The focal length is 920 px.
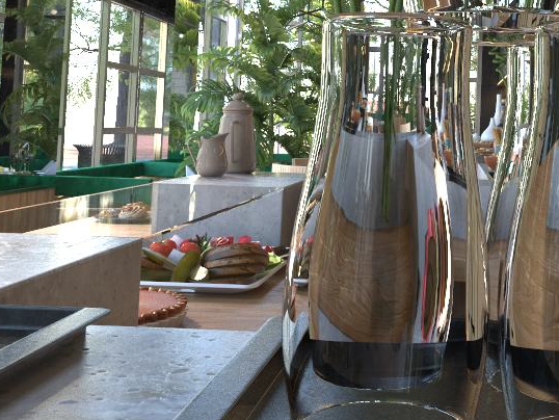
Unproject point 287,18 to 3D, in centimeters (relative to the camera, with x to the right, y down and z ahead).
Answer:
(7, -240, 1160)

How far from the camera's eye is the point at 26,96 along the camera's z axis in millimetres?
7420

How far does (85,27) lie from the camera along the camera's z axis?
951cm

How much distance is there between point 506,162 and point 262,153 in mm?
10031

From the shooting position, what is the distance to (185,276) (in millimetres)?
1725

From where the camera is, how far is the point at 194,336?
2.30 ft

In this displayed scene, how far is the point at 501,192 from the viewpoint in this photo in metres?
0.54

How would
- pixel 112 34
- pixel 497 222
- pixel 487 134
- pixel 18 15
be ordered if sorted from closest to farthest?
pixel 497 222, pixel 487 134, pixel 18 15, pixel 112 34

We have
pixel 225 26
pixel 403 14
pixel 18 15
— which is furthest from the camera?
pixel 225 26

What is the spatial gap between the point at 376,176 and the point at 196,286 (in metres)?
1.25

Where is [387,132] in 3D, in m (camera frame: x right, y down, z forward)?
(0.05, -0.04, 0.43)

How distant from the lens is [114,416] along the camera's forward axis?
0.52 metres

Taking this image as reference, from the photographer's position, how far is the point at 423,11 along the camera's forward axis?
1.45ft

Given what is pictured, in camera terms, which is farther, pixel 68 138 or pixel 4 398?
pixel 68 138

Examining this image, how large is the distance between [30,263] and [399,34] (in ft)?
2.26

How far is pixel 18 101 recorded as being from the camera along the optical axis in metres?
7.30

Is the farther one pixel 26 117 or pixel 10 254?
pixel 26 117

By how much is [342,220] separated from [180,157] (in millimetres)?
11115

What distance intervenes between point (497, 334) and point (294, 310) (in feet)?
0.48

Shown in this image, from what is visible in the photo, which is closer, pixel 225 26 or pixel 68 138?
pixel 68 138

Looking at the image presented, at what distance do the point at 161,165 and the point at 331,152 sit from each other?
1053cm

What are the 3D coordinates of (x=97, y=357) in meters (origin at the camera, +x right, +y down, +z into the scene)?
(-0.11, 0.09, 0.64)

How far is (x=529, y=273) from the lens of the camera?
43 centimetres
